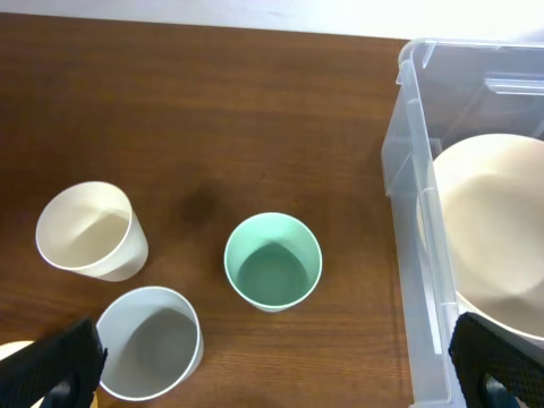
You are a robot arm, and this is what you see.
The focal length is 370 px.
> Work out how far the spot at pixel (x=360, y=134) is from the camera's viewpoint. [cm] Answer in JSON.
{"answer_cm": 44.5}
> If I'm looking through this camera, how far away is the spot at pixel (x=253, y=103) in cm? Answer in JSON.
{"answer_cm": 46.6}
> How far from the camera would you say the spot at pixel (x=104, y=201) is in cm? Answer in JSON.
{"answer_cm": 33.3}
